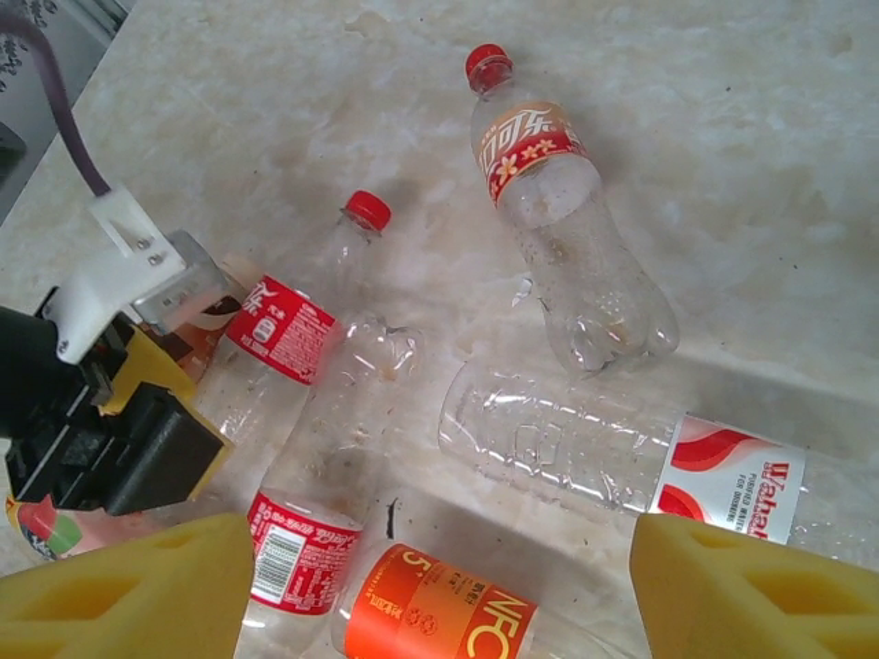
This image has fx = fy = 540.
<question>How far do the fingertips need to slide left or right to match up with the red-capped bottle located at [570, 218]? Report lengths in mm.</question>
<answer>About 74 millimetres right, I think.</answer>
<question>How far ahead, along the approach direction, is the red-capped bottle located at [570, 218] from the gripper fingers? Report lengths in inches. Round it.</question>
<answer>Approximately 9 inches.</answer>
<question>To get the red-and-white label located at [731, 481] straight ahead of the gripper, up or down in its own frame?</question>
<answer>In the tool frame, pointing straight at the red-and-white label located at [731, 481] requires the gripper to move down.</answer>
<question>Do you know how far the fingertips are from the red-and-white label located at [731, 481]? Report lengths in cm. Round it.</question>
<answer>The fingertips are 17 centimetres from the red-and-white label located at [731, 481].</answer>
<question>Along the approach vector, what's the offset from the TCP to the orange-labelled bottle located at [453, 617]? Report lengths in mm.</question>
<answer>90 millimetres forward.</answer>
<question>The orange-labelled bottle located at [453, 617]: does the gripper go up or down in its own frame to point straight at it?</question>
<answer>In the gripper's frame, the vertical direction toward the orange-labelled bottle located at [453, 617] is down.</answer>
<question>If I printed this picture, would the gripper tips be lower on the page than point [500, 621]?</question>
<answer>No.</answer>
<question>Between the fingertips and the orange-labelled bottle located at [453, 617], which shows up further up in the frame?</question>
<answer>In the frame, the fingertips appear further up.</answer>
